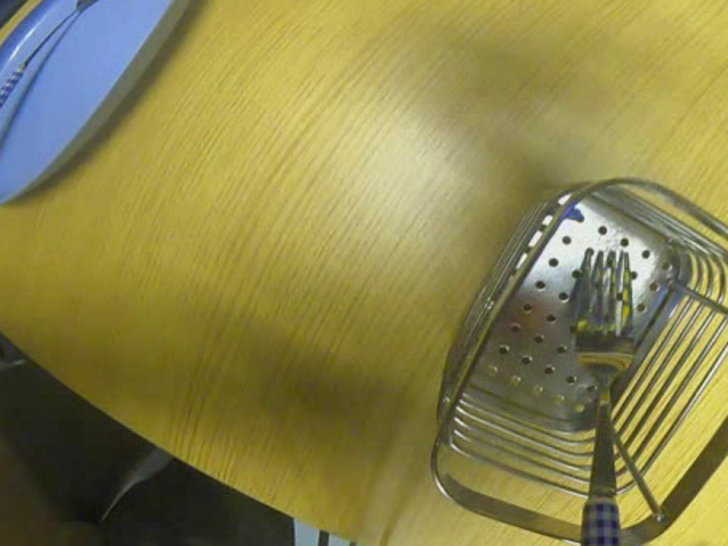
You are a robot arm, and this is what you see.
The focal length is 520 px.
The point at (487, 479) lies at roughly 21 cm from the camera.
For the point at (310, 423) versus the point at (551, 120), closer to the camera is the point at (551, 120).
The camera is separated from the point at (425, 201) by 22 cm.
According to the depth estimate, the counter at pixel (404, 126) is 21 cm from the camera.
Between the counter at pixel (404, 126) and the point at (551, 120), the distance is 6 cm.
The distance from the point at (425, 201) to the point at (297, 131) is 7 cm.
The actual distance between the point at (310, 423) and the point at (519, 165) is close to 16 cm.
